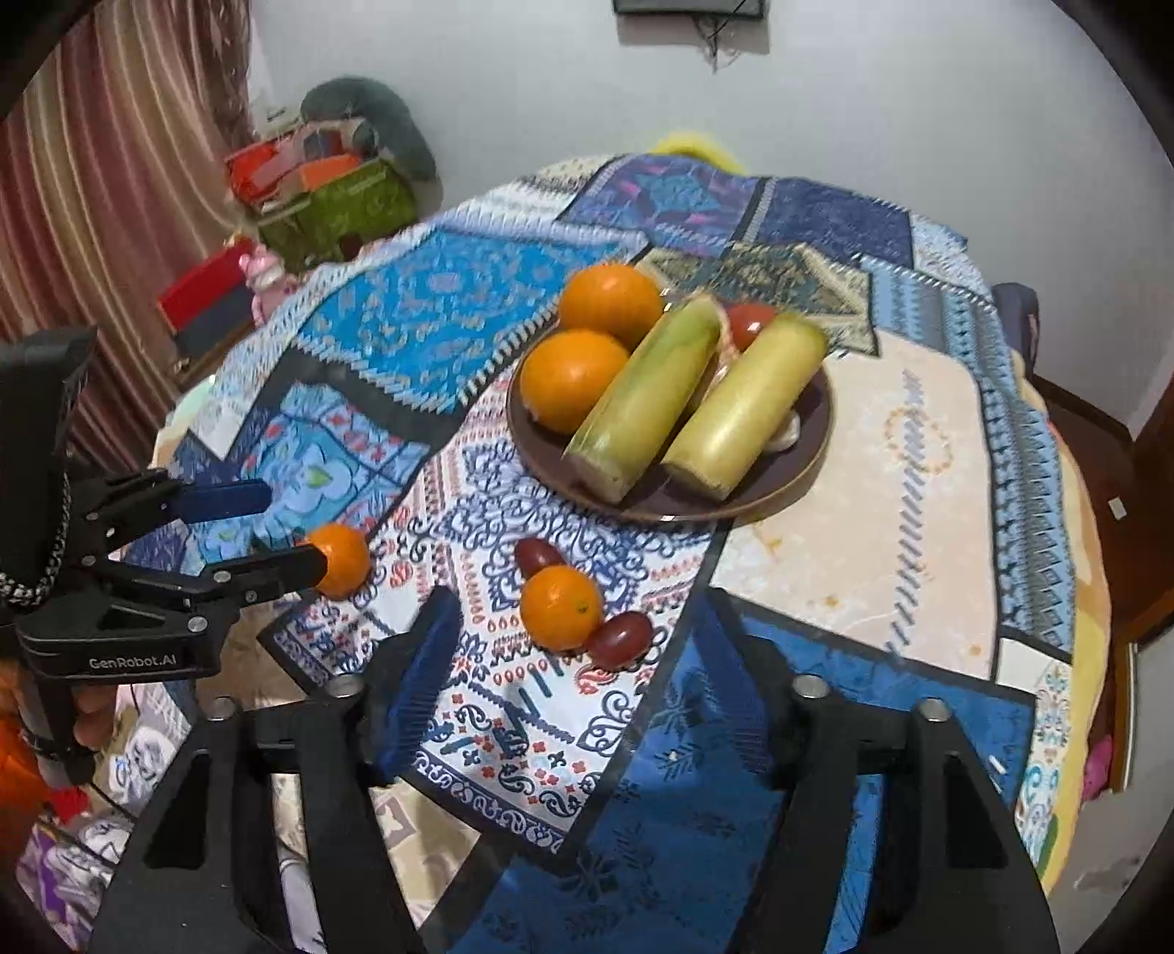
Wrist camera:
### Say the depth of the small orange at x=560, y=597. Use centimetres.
About 16.8 centimetres.

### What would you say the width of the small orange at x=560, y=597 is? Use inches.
About 1.2 inches.

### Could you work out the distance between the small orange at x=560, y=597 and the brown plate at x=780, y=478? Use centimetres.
About 11.9 centimetres.

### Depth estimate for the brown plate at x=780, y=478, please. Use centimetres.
About 20.3 centimetres.

